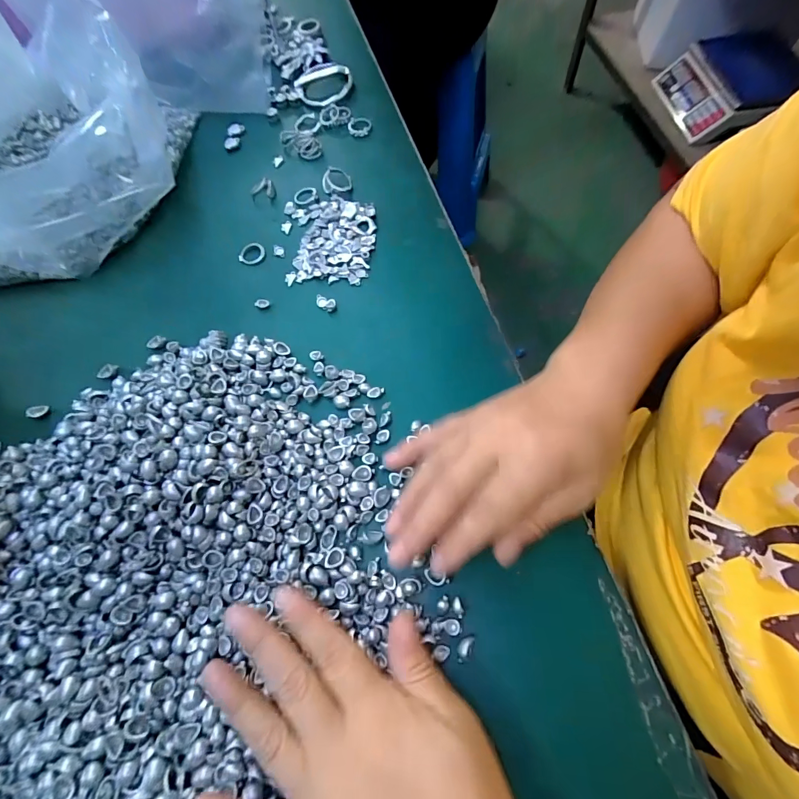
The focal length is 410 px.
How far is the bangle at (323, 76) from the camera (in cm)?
43.1
